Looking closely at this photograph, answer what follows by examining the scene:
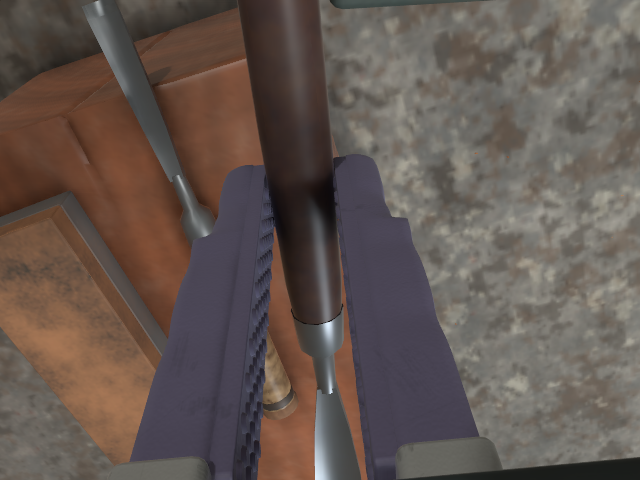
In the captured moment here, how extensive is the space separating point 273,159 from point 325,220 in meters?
0.022

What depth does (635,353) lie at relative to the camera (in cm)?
50.2

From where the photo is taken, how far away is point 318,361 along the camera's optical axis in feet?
0.617

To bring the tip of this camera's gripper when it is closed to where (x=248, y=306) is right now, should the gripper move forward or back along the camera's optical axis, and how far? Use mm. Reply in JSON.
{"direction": "back", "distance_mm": 59}

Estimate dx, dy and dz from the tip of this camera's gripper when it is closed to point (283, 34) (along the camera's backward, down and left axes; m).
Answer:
(0.037, -0.030, 0.003)

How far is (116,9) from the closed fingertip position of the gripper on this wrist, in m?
0.110

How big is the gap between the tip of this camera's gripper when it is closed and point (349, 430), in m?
0.089

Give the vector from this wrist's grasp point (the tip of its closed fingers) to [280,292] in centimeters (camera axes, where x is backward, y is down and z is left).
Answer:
(-12.4, 3.9, 1.4)

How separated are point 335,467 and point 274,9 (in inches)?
6.27

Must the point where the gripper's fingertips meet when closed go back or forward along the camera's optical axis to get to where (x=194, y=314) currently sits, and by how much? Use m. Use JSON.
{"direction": "back", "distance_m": 0.061}

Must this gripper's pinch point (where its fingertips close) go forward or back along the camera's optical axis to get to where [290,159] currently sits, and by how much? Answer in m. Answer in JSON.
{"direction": "back", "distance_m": 0.022}

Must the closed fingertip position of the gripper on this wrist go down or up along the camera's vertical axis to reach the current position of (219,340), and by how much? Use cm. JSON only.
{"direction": "down", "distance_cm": 3.1}

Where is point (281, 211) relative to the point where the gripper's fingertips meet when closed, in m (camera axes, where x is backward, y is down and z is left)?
(0.012, 0.007, 0.005)

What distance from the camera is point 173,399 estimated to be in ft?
0.292

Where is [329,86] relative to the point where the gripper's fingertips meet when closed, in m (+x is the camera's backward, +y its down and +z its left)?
(-0.216, -0.082, -0.011)

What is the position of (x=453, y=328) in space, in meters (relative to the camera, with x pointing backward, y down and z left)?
(-0.483, 0.070, -0.105)

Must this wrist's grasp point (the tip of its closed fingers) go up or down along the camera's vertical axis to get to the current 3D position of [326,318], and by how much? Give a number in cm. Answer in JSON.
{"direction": "down", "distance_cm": 3.7}

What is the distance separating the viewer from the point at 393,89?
0.386m

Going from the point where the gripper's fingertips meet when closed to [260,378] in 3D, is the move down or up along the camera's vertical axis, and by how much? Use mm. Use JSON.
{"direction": "down", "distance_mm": 38}
